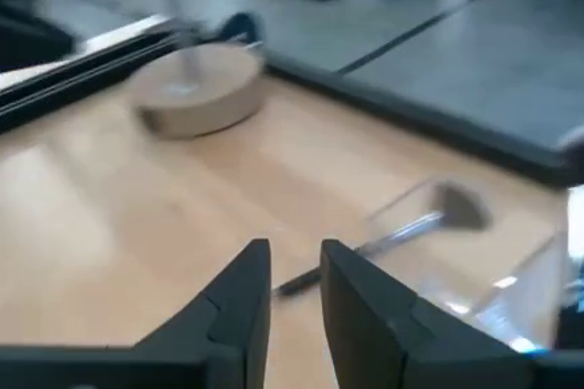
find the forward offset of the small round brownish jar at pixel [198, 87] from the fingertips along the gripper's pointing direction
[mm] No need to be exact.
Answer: 331
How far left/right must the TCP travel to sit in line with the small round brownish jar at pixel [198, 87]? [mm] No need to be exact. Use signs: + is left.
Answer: 66
